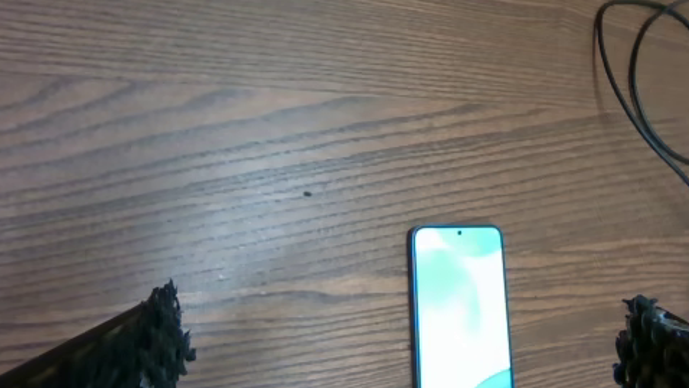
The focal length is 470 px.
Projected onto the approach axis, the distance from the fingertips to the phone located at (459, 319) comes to 167 mm.
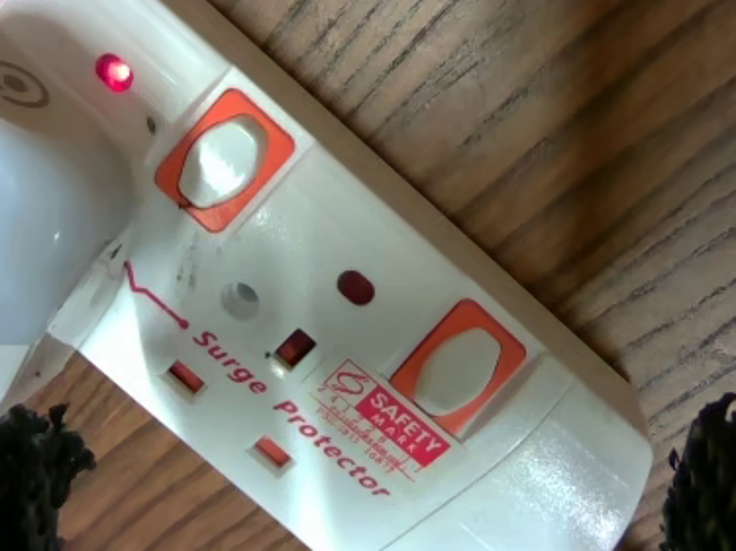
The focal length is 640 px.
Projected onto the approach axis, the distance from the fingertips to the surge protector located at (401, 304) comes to 23 mm.
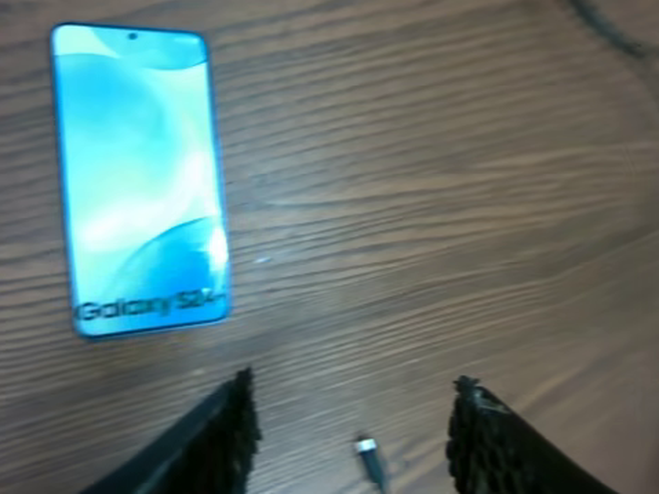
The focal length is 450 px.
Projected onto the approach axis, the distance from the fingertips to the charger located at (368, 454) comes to 118 mm.
